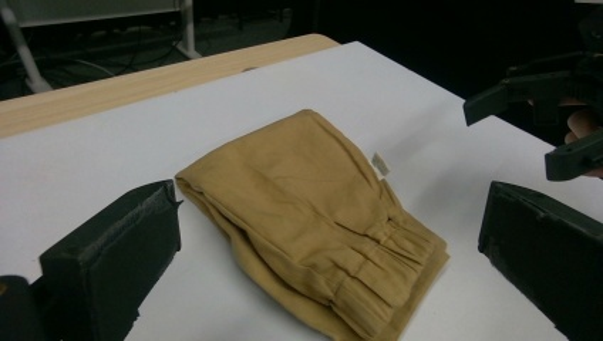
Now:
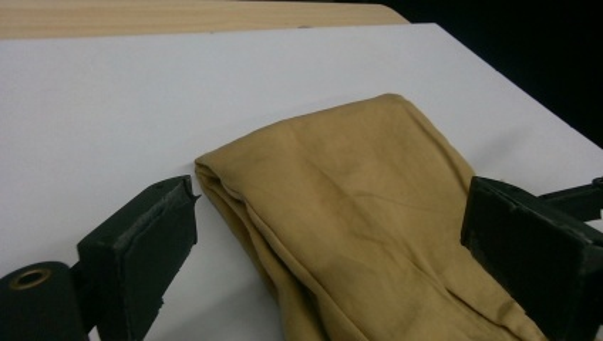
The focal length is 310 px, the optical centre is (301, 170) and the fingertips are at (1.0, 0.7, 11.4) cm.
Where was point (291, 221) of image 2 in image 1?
[231, 197]
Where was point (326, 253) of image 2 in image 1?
[257, 213]
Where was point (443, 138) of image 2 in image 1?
[339, 133]
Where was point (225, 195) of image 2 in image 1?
[193, 191]
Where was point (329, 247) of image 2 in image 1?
[259, 210]
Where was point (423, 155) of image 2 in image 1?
[325, 147]
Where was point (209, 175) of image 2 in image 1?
[184, 183]
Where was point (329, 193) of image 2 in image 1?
[259, 180]
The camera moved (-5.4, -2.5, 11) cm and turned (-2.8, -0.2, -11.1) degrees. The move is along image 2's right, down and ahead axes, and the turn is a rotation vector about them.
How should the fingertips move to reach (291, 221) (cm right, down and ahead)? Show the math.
Match in image 1: (231, 197)
Lens distortion: small
With the camera's turn undone = (231, 197) rotated by (2.8, 0.2, 11.1) degrees = (230, 168)
Parallax in x = 230 − 291 = -61 px
Pixels from centre = 230 − 301 = -71 px
Depth = (focal length × move right − pixels from centre × move ahead) ÷ parallax = (310 × (-5.4) − (-71) × 11) ÷ (-61) = (-1674 − (-781)) ÷ (-61) = -893 ÷ (-61) = 14.6 cm
Right of the camera = (x − centre x) × depth ÷ focal length = (291 − 301) × 14.6 ÷ 310 = -0.5 cm
Down from the camera = (y − centre y) × depth ÷ focal length = (221 − 170) × 14.6 ÷ 310 = 2.4 cm
From the fingertips = (right, down, depth) − fingertips = (-0.5, 2.4, 14.6) − (1.0, 0.7, 11.4) = (-1.5, 1.7, 3.2) cm
Would the fingertips close on that exact spot? no
